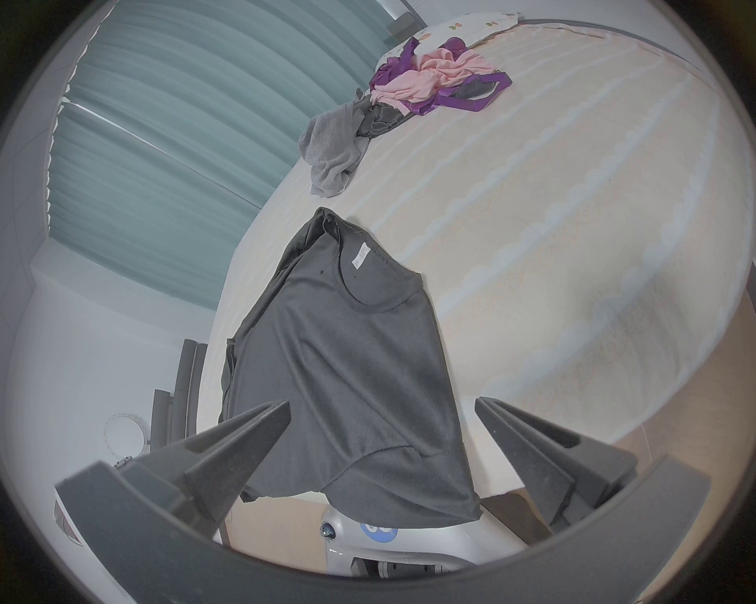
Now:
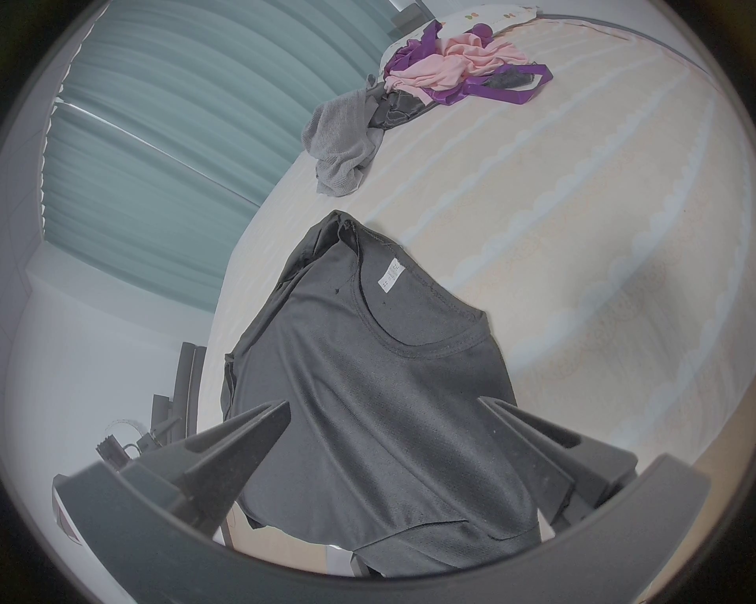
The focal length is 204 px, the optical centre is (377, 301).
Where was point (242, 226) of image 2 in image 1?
[244, 226]
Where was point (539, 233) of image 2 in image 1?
[467, 214]
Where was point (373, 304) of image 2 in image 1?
[347, 278]
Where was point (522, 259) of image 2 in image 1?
[452, 234]
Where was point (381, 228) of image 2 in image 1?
[358, 221]
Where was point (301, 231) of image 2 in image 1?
[297, 227]
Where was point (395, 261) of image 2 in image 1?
[364, 244]
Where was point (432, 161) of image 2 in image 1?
[400, 165]
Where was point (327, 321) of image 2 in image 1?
[313, 296]
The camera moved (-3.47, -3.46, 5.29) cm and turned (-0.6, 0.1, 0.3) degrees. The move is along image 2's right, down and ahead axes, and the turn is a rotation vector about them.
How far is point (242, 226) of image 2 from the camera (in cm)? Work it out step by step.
In image 1: (244, 226)
Lens distortion: too large to triangulate
Depth ≈ 149.1 cm
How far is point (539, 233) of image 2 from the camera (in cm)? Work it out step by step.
In image 1: (467, 214)
Lens distortion: too large to triangulate
Depth ≈ 12.2 cm
